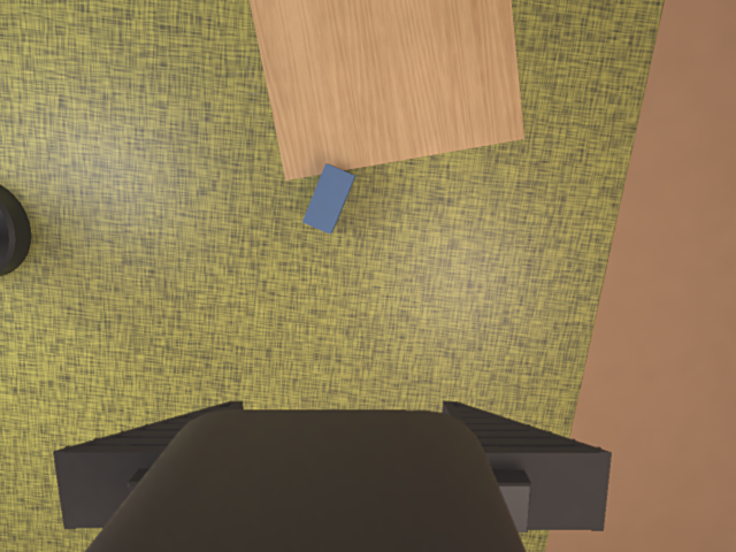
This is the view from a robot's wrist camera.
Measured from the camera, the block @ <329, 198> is 36.9cm away.
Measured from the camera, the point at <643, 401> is 127.1cm away.
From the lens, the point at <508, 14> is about 36.7cm away.
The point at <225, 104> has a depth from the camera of 38.7cm.
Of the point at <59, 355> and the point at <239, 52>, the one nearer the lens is the point at <239, 52>.
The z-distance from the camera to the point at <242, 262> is 41.5cm.
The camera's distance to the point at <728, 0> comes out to 106.2cm.
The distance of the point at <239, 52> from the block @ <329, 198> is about 14.1cm.
